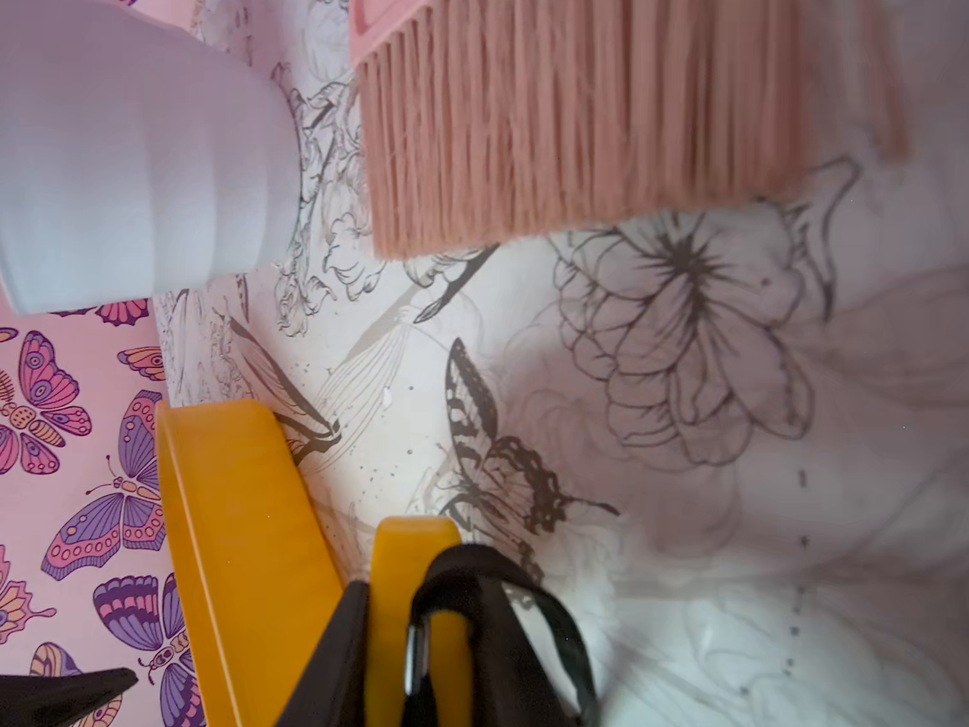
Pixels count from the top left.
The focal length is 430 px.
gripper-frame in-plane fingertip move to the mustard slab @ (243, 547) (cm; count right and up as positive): [-9, -9]
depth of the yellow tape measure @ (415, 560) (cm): 9
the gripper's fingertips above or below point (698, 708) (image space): above
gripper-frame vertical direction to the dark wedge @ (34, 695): down
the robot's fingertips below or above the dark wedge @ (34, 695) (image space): above
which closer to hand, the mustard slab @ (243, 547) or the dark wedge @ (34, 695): mustard slab
